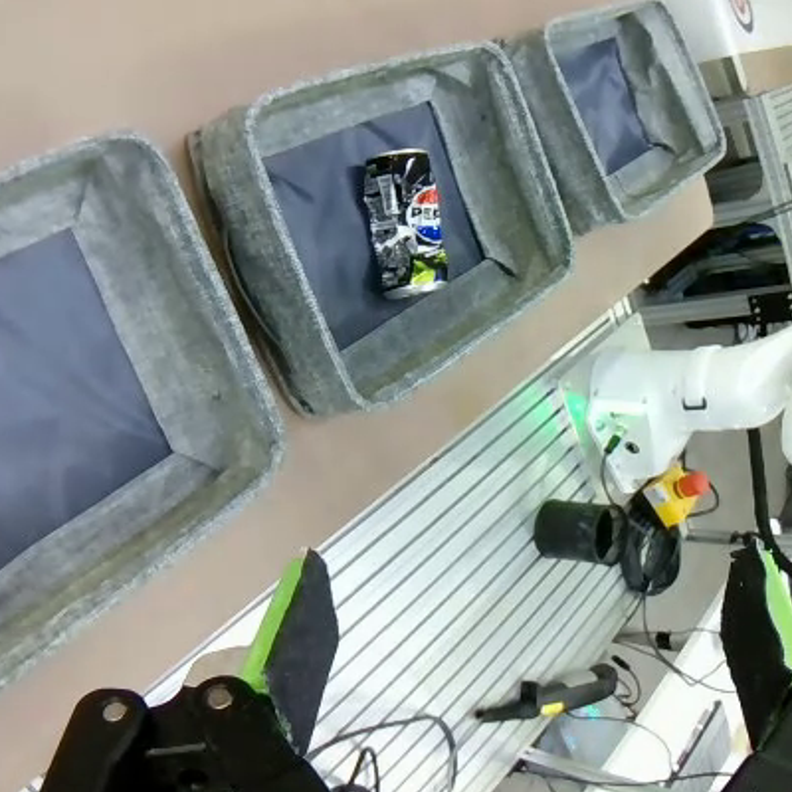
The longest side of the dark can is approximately 11.1 cm.
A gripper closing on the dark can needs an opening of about 5.6 cm.
